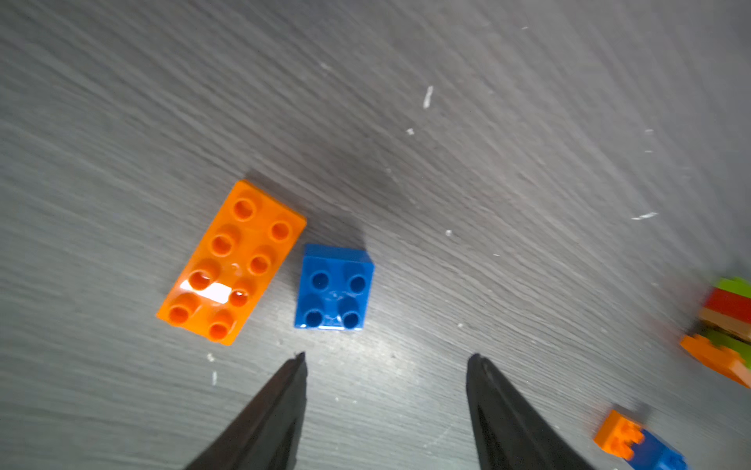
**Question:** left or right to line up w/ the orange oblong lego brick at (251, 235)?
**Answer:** Left

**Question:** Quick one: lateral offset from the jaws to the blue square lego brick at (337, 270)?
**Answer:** Left 1.9 cm

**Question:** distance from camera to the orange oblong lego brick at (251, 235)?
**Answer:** 11.0 cm

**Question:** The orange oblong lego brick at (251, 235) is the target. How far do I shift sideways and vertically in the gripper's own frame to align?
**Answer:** Left 5.5 cm, up 3.5 cm

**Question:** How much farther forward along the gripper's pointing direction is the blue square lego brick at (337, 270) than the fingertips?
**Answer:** 3.1 cm

